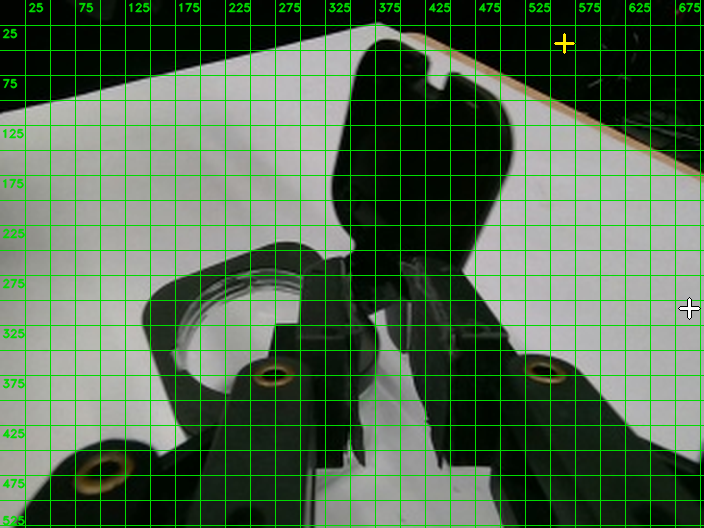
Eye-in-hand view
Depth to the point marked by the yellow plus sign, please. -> 146.9 centimeters.
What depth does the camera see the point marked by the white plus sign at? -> 28.8 centimeters.
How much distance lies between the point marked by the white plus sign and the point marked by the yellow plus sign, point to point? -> 144.5 centimeters.
